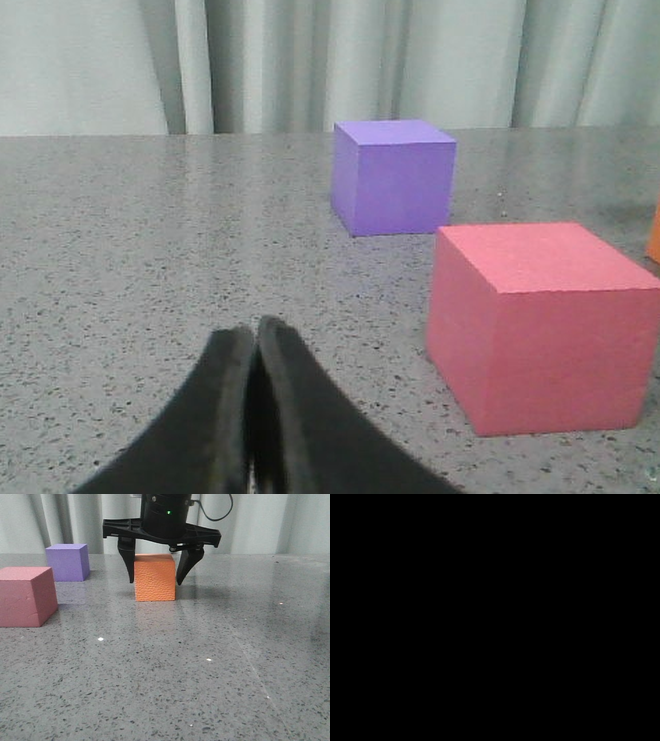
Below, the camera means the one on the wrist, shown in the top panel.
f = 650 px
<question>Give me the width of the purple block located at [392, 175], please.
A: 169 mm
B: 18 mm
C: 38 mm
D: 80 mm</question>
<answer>D</answer>
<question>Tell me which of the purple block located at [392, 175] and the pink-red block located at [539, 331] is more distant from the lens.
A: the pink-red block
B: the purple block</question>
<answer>B</answer>
